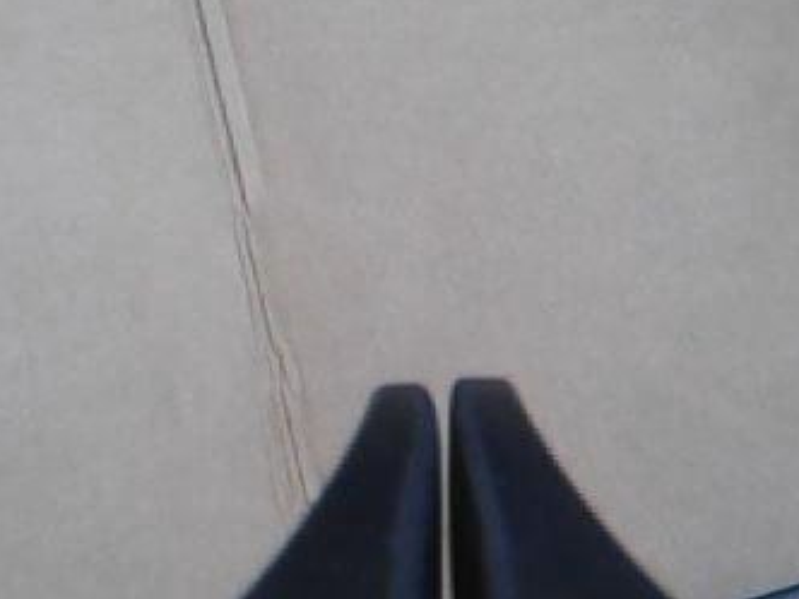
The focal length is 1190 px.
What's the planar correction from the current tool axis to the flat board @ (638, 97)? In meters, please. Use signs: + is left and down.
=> [-0.061, 0.036]
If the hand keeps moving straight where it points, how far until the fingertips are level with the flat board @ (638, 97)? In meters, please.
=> 0.232
